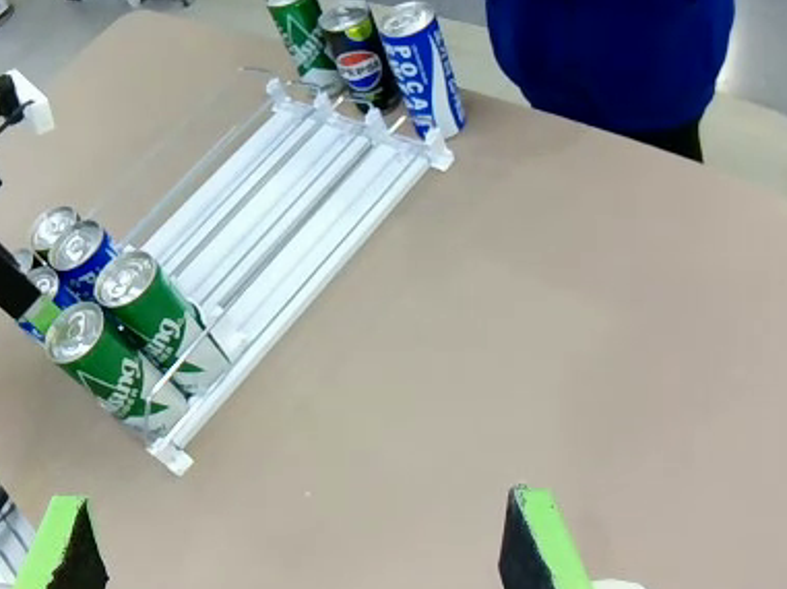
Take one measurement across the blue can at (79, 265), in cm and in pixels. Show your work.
Real size ≈ 5.3 cm
Edge pixels: (62, 283), (109, 236)
Apparent size = √((109 - 62)² + (283 - 236)²) = 66 px
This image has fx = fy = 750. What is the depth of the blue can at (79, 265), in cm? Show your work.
Depth = focal length × real size / apparent size = 750 × 5.3 / 66 = 60.2 cm
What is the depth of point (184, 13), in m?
2.991
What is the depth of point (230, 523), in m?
0.544
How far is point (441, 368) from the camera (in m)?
0.562
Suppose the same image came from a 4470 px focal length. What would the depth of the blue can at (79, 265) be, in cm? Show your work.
Depth = focal length × real size / apparent size = 4470 × 5.3 / 66 = 359.0 cm
